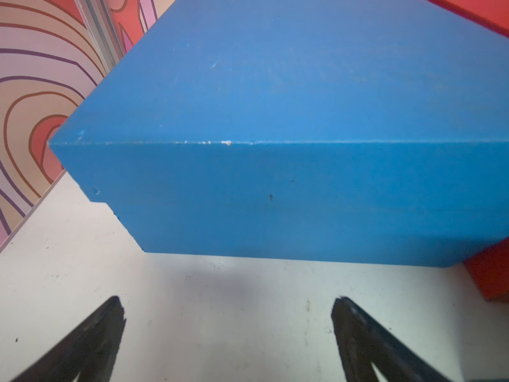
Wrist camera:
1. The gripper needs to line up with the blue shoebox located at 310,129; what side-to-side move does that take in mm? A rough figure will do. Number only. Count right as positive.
37
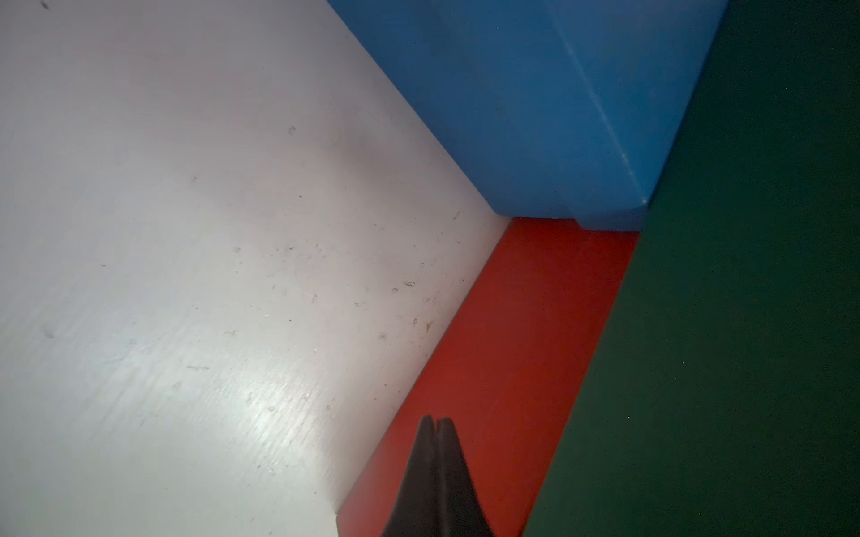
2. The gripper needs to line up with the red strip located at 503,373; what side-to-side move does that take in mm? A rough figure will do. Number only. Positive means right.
40
